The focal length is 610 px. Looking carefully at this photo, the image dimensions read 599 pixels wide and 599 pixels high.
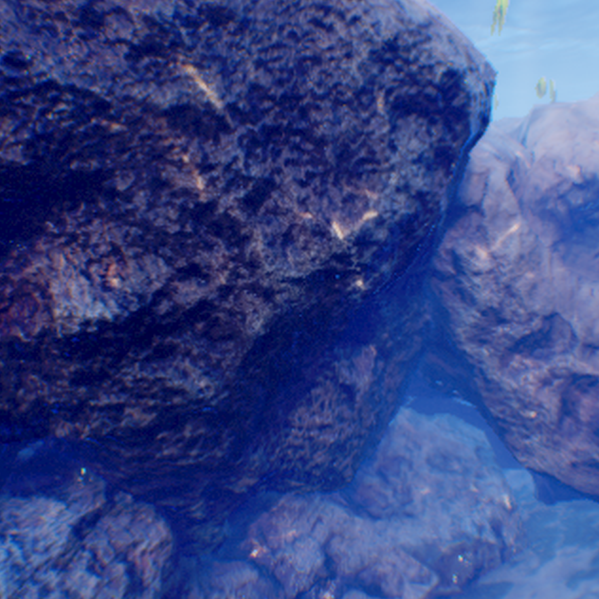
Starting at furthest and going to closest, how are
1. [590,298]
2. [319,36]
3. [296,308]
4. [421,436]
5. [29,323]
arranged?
[421,436] → [590,298] → [296,308] → [319,36] → [29,323]

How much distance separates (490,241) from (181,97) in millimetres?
4275

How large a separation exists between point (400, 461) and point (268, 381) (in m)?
4.67

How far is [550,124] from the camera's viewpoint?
922 cm

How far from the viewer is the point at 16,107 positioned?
11.5 feet

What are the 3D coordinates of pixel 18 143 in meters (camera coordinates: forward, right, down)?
(3.53, -1.65, -0.92)

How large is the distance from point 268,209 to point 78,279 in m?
1.41

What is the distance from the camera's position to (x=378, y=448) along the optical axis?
9.34 metres

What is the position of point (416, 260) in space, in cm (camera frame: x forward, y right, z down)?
(621, 120, -41)

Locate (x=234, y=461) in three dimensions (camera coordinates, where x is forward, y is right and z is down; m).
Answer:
(5.49, -0.59, 1.45)

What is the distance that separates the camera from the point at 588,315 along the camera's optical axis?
714 cm

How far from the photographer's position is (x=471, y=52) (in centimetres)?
528

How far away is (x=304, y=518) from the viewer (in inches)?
302

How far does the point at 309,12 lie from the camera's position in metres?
4.37

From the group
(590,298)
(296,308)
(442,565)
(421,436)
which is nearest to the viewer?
(296,308)

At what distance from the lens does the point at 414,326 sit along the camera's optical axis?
7605 mm

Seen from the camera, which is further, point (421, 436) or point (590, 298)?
point (421, 436)

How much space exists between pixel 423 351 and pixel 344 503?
7.51 ft

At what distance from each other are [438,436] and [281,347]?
5.50 metres

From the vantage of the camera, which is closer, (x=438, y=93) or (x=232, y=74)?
(x=232, y=74)

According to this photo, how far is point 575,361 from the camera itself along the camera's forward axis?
7193mm

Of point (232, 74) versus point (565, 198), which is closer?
point (232, 74)

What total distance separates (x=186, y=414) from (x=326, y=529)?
3.79 meters
